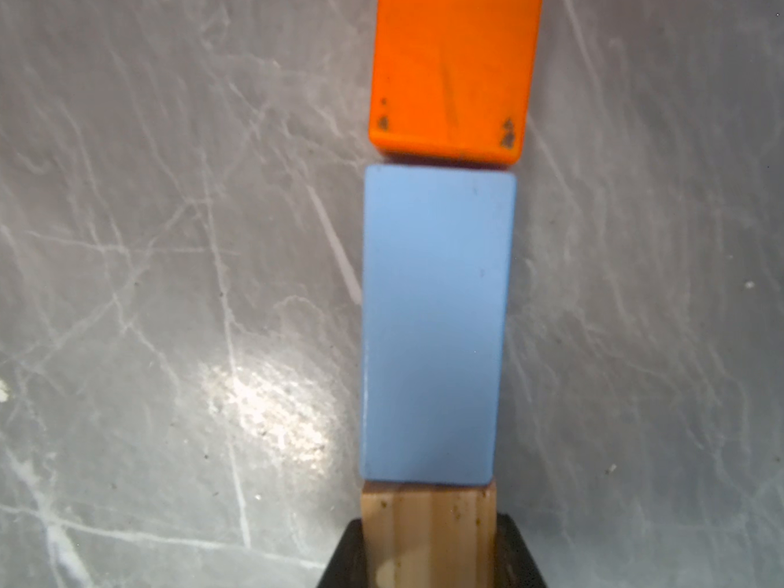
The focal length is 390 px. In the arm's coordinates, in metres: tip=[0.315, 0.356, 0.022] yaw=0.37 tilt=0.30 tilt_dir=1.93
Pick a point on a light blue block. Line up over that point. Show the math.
Light blue block: at (436, 252)
Where the gripper would land: (437, 540)
Error right in the image ≈ -0.002 m
Error up in the image ≈ 0.065 m
Image right, in the arm's axes = (cos(yaw), sin(yaw)) = (cos(0.37), sin(0.37)) = (0.932, 0.362)
Image up, in the arm's axes = (-sin(yaw), cos(yaw)) = (-0.362, 0.932)
Move = error right * image right + error up * image up = -0.002 * (0.932, 0.362) + 0.065 * (-0.362, 0.932) = (-0.025, 0.060) m
Goal = tip + move = (0.315, 0.356) + (-0.025, 0.060) = (0.290, 0.416) m
Distance to move = sqrt((-0.025)^2 + 0.060^2) = 0.065 m
Lined up before the move (within 0.02 m)? 0.065 >= 0.02, so no
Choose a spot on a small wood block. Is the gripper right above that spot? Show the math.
Small wood block: at (429, 527)
Where the gripper would land: (437, 540)
Error right in the image ≈ -0.002 m
Error up in the image ≈ 0.011 m
Image right, in the arm's axes = (cos(yaw), sin(yaw)) = (cos(0.37), sin(0.37)) = (0.932, 0.362)
Image up, in the arm's axes = (-sin(yaw), cos(yaw)) = (-0.362, 0.932)
Move = error right * image right + error up * image up = -0.002 * (0.932, 0.362) + 0.011 * (-0.362, 0.932) = (-0.006, 0.010) m
Goal = tip + move = (0.315, 0.356) + (-0.006, 0.010) = (0.309, 0.366) m
Distance to move = sqrt((-0.006)^2 + 0.010^2) = 0.012 m
Lined up (within 0.02 m)? 0.012 < 0.02, so yes
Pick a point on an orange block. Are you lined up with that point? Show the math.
Orange block: at (455, 29)
Where the gripper would land: (437, 540)
Error right in the image ≈ 0.002 m
Error up in the image ≈ 0.101 m
Image right, in the arm's axes = (cos(yaw), sin(yaw)) = (cos(0.37), sin(0.37)) = (0.932, 0.362)
Image up, in the arm's axes = (-sin(yaw), cos(yaw)) = (-0.362, 0.932)
Move = error right * image right + error up * image up = 0.002 * (0.932, 0.362) + 0.101 * (-0.362, 0.932) = (-0.035, 0.095) m
Goal = tip + move = (0.315, 0.356) + (-0.035, 0.095) = (0.280, 0.451) m
Distance to move = sqrt((-0.035)^2 + 0.095^2) = 0.101 m
Lined up (within 0.02 m)? 0.101 >= 0.02, so no
